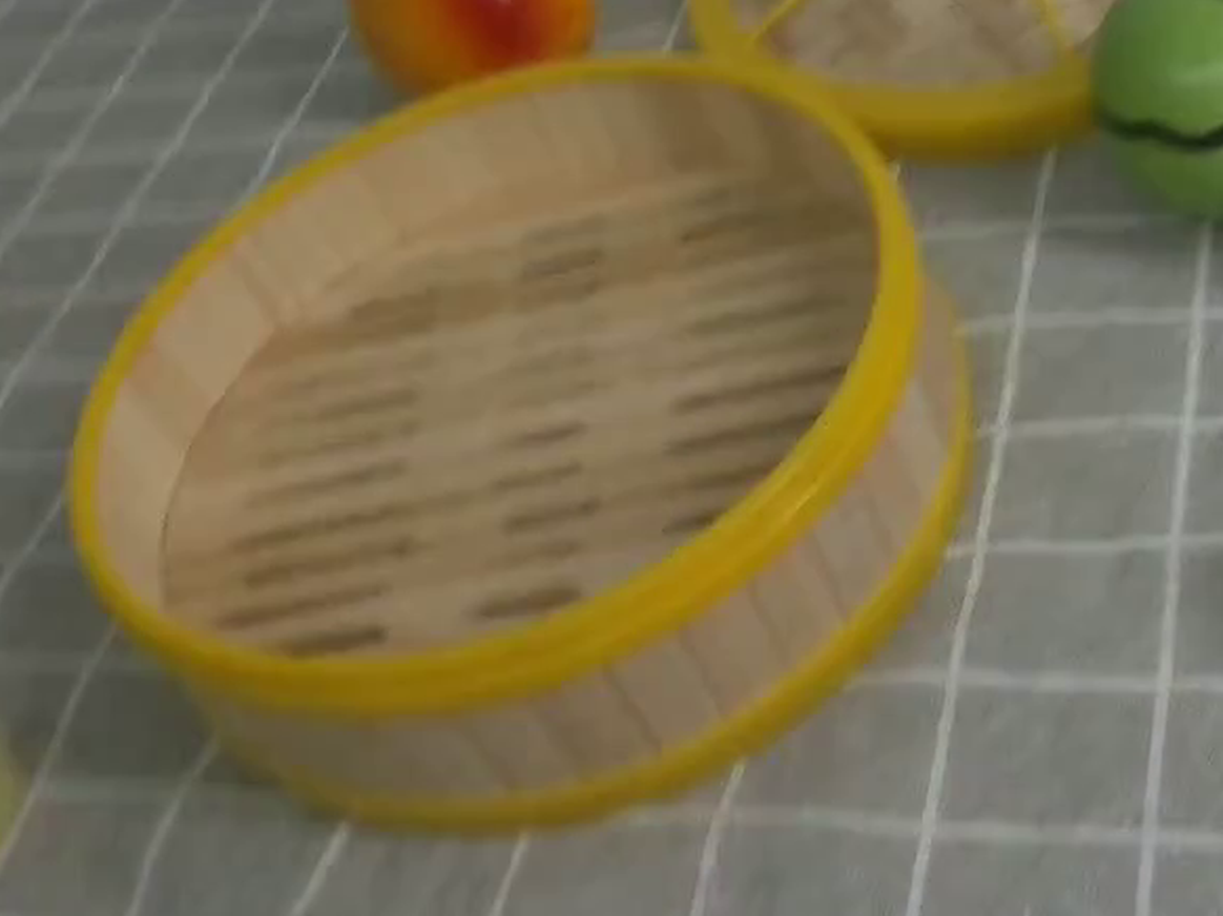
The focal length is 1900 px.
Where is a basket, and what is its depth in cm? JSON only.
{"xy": [520, 465], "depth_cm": 49.5}
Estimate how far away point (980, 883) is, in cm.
40.3
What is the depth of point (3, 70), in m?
0.82
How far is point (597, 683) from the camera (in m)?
0.41
